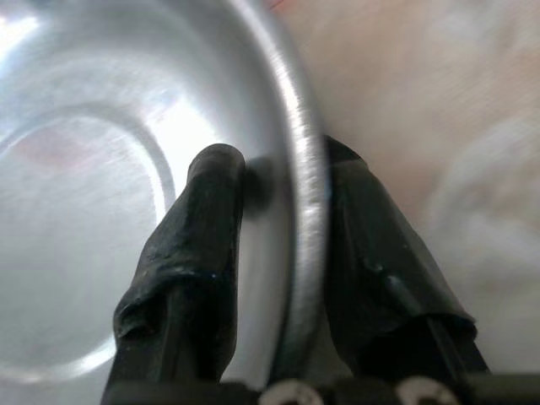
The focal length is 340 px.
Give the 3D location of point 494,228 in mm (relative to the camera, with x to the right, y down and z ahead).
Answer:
(57, 7, 85)

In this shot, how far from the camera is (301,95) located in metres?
0.074

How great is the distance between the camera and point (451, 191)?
3.49 inches

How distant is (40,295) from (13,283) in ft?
0.034

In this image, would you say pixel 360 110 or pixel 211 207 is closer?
pixel 211 207

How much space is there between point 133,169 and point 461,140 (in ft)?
0.328

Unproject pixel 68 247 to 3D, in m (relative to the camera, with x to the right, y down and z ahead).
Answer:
(-0.064, 0.016, 0.112)

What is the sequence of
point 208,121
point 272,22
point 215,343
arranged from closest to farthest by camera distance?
point 215,343, point 272,22, point 208,121

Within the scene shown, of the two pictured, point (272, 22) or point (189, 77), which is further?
point (189, 77)

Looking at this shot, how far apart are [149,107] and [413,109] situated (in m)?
0.085

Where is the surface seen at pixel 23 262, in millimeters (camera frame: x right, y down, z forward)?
(-80, 21, 114)

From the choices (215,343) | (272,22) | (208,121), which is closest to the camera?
(215,343)

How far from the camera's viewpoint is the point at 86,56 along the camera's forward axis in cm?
12.5

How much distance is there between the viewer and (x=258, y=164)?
9.5 cm

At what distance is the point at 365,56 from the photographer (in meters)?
0.101

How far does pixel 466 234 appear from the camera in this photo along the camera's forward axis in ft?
0.285

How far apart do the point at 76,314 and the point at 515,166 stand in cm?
13.2

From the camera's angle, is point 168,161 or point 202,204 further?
point 168,161

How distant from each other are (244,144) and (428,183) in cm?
5.2

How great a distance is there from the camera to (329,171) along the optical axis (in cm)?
7.2

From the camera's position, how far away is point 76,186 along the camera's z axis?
0.382 ft

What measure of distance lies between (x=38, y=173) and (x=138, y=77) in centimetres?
4.9

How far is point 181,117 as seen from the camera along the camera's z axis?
11.4 cm
